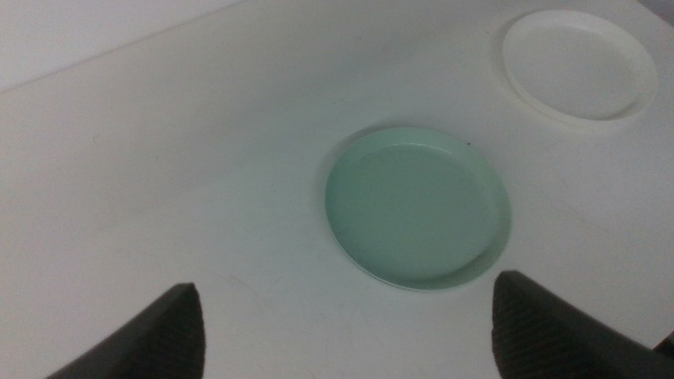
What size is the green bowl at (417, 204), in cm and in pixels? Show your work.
Physical size ≈ 18.6 cm
Opposite edges: (325, 208), (510, 208)
Size in the image = 510 - 325 = 185 px
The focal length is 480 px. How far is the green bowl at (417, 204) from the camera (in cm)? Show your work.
Depth = focal length · physical size / size in the image = 480 · 18.6 / 185 = 48.3 cm
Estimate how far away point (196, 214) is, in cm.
48.8
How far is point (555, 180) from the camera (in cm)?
51.0
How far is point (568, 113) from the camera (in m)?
0.558
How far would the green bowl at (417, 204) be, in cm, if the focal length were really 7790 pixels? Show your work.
Depth = focal length · physical size / size in the image = 7790 · 18.6 / 185 = 783.2 cm
